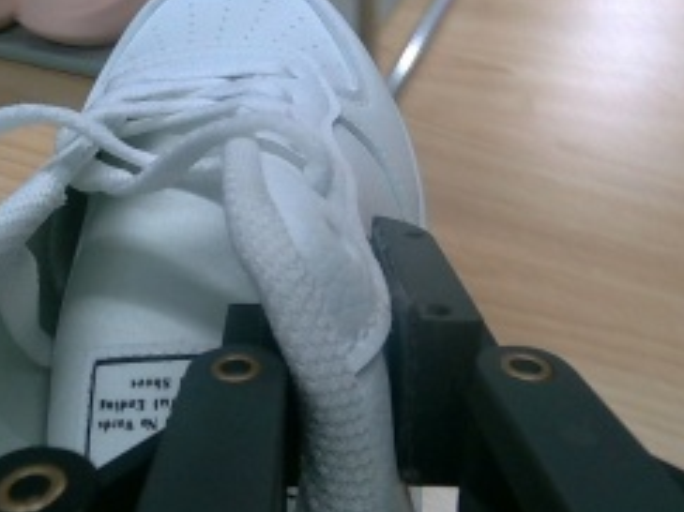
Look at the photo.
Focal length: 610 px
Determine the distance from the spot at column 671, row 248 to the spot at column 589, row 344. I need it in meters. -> It's about 0.064 meters.
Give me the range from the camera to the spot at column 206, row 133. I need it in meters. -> It's 0.105 meters away.
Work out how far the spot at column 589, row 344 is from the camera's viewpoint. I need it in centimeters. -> 24.7 centimeters, roughly.
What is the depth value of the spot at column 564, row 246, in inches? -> Close to 10.9 inches.
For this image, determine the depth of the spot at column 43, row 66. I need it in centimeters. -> I'd estimate 38.2 centimeters.
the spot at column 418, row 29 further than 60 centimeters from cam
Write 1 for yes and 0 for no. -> 0
